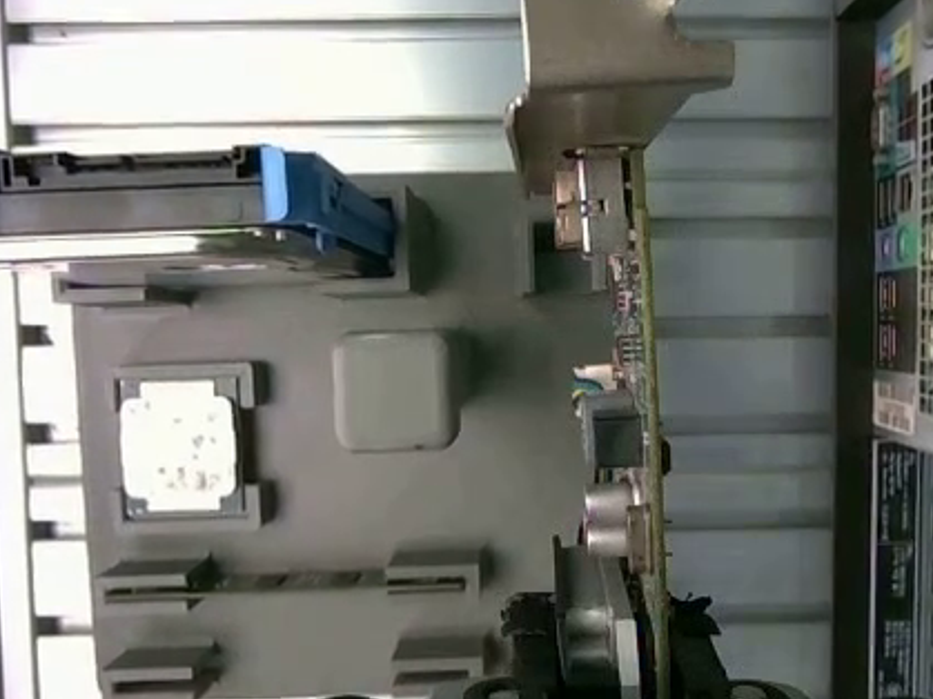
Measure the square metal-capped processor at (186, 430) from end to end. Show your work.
Real size: about 6.2 cm
Opposite edges: (184, 365), (190, 527)
Size in pixels = sqrt((190 - 184)^2 + (527 - 365)^2) = 162 px
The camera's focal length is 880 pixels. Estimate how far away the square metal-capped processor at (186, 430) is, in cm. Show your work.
Depth = focal length * real size / size in pixels = 880 * 6.2 / 162 = 33.7 cm
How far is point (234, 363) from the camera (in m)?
0.332
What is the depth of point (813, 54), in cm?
34.3
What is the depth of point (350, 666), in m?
0.351
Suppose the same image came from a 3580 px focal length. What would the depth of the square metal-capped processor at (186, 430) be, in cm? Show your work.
Depth = focal length * real size / size in pixels = 3580 * 6.2 / 162 = 137.0 cm
